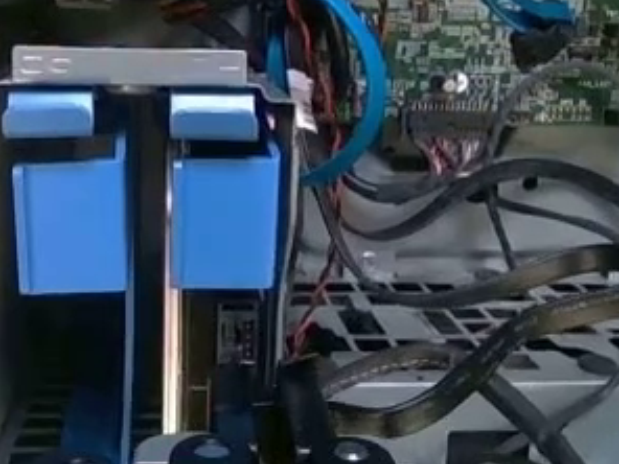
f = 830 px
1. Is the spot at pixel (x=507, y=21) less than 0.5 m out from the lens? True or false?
True
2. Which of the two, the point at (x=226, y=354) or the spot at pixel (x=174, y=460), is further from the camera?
The point at (x=226, y=354) is more distant.
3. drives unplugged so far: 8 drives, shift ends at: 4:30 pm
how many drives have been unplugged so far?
8 drives
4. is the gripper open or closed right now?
i can't tell if it's open or closed, since the gripper's jaws aren't clearly visible here.
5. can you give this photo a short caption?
the inside of a computer case with two blue drive caddies, a green circuit board and lots of cables.
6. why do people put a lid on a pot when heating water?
it traps the heat so the water boils faster.
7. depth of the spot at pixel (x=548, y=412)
That's 0.25 m.
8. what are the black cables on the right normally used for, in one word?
connecting
